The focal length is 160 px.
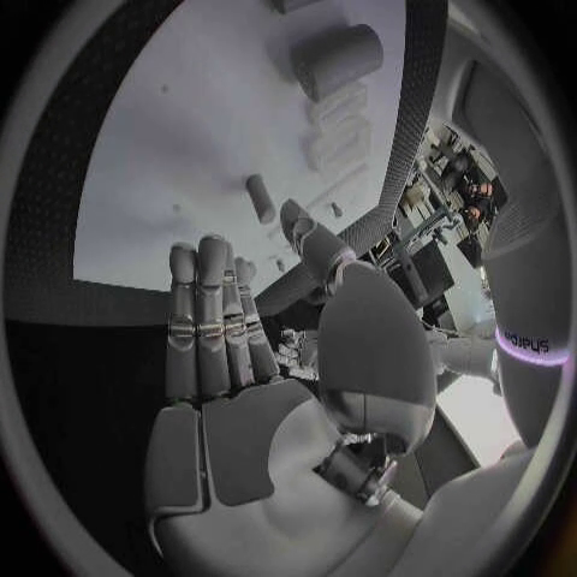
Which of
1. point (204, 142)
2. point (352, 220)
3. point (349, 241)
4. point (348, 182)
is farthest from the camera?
point (349, 241)

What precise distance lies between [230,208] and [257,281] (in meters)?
0.204

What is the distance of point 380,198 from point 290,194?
0.255 m

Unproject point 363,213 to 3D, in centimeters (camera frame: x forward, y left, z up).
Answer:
(32.7, -17.7, 13.3)

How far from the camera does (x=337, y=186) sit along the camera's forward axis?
0.691ft

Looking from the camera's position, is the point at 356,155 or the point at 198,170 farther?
the point at 356,155

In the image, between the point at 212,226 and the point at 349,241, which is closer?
the point at 212,226

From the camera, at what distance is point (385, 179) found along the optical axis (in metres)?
0.254

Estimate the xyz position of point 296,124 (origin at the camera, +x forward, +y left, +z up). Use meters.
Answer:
(0.117, -0.010, 0.116)

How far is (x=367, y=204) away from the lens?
0.301 metres

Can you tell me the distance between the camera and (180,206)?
122 mm

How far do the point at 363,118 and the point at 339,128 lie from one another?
1.35 inches

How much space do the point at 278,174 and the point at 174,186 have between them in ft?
0.334

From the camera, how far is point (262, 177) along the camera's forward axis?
5.83 inches

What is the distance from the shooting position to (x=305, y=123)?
0.119 m

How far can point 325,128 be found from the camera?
0.128m

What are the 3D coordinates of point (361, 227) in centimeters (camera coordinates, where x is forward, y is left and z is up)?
(40.0, -20.6, 12.8)

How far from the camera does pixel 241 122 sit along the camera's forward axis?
0.096 meters

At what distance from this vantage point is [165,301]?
24.1 centimetres

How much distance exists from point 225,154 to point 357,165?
0.580 ft

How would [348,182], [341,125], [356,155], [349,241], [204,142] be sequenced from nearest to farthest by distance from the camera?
[204,142] → [341,125] → [356,155] → [348,182] → [349,241]

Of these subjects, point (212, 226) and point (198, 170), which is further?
point (212, 226)

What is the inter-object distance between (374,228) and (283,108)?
0.465m
